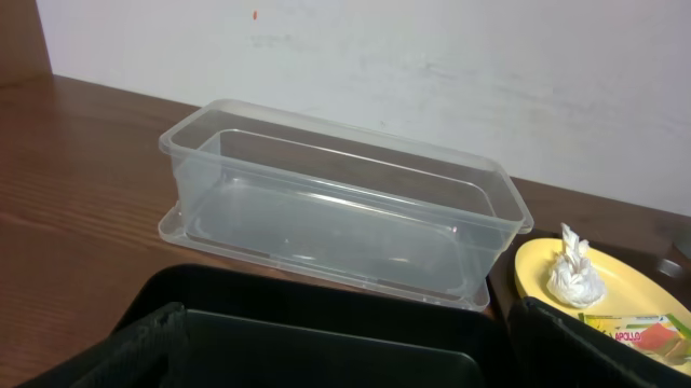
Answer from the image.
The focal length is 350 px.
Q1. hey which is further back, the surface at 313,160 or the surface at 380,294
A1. Of the surface at 313,160 and the surface at 380,294, the one with the larger depth is the surface at 313,160.

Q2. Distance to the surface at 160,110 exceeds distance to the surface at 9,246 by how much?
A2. From the viewpoint, the surface at 160,110 is farther than the surface at 9,246 by approximately 11.1 inches.

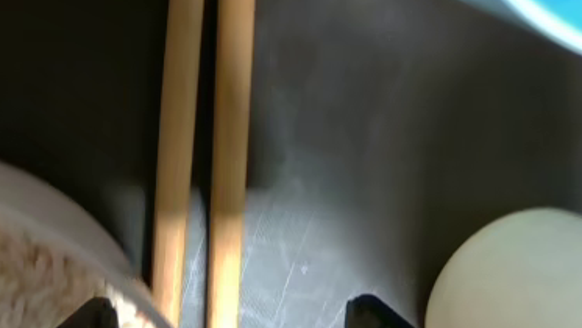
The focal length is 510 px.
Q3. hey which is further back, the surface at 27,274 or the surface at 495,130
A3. Of the surface at 27,274 and the surface at 495,130, the one with the larger depth is the surface at 495,130.

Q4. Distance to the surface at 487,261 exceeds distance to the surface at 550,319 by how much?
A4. From the viewpoint, the surface at 487,261 is farther than the surface at 550,319 by approximately 0.9 inches.

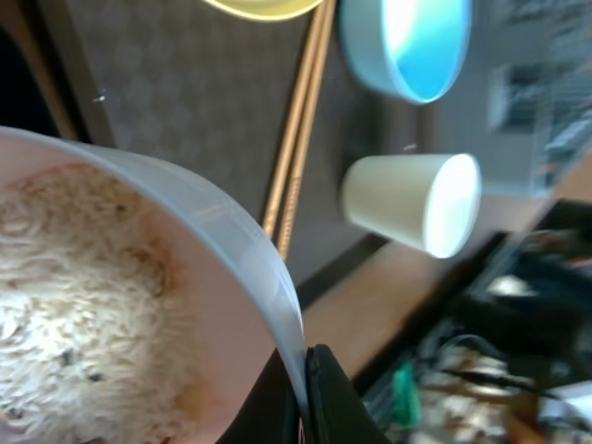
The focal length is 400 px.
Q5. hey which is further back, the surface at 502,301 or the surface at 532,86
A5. Of the surface at 502,301 and the surface at 532,86, the one with the larger depth is the surface at 502,301.

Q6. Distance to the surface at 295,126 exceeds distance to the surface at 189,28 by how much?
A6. From the viewpoint, the surface at 295,126 is farther than the surface at 189,28 by approximately 2.5 inches.

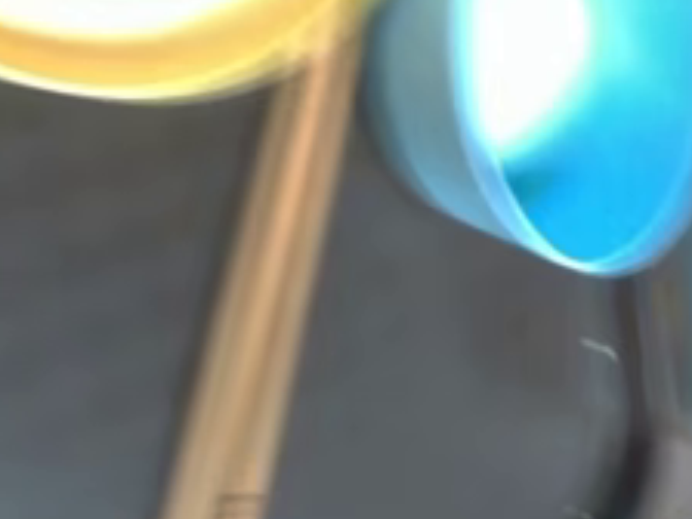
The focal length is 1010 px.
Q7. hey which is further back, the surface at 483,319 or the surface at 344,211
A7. Of the surface at 483,319 and the surface at 344,211, the one with the larger depth is the surface at 483,319.

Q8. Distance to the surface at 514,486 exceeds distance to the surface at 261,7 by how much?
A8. From the viewpoint, the surface at 514,486 is farther than the surface at 261,7 by approximately 3.8 inches.

